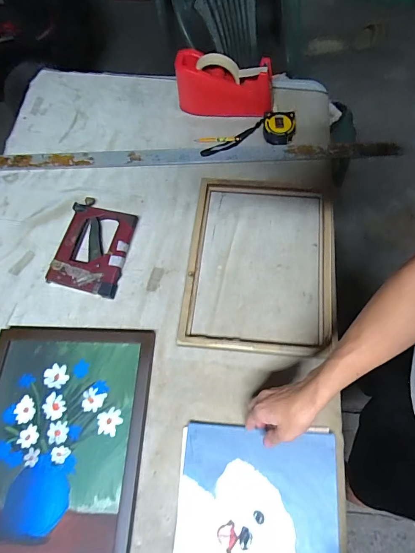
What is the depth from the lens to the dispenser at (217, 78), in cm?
72.2
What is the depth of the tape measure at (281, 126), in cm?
72.1
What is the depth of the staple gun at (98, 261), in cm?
63.4
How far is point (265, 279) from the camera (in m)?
0.62
